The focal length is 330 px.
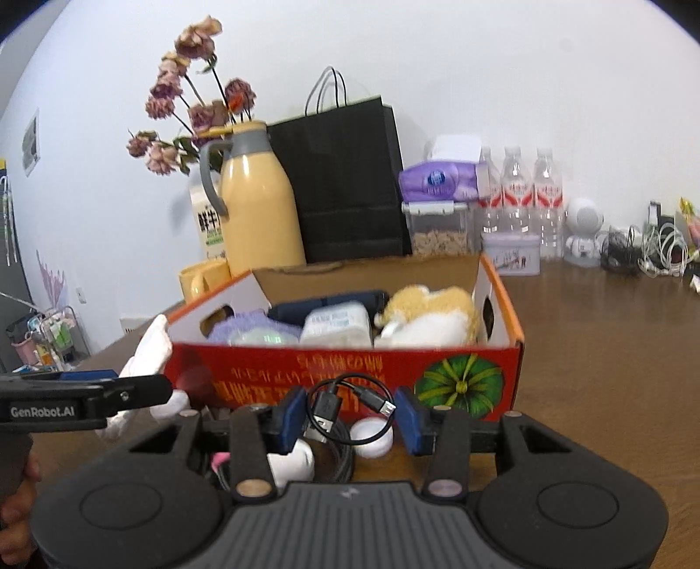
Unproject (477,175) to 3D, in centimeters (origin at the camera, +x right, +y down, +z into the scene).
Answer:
(19.7, -22.0, 44.9)

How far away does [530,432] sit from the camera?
0.255 feet

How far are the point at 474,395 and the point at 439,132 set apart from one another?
561mm

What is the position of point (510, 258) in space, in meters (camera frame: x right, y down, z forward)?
(0.267, -0.097, 0.495)

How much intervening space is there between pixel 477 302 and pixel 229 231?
400 mm

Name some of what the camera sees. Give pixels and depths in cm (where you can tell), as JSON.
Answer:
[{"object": "dark pouch", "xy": [328, 302], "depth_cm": 34.9}, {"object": "purple cloth", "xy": [245, 326]}, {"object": "plush toy", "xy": [431, 315], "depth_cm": 27.6}, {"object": "coiled black USB cable", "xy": [339, 403]}, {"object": "wipes pack", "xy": [335, 324], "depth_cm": 28.7}]

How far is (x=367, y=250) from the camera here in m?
0.596

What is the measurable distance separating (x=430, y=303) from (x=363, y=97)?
1.739 feet

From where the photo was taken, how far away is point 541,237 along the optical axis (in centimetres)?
53.4

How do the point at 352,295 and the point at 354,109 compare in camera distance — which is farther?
the point at 354,109

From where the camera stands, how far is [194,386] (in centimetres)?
26.9

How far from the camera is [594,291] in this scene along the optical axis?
15.56 inches

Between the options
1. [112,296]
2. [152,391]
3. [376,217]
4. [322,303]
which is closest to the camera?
[152,391]

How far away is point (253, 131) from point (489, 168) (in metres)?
0.424

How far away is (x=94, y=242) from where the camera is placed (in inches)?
41.53

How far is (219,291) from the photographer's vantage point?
1.288 feet

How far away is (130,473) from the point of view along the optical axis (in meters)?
0.051

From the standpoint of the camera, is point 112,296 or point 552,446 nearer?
point 552,446
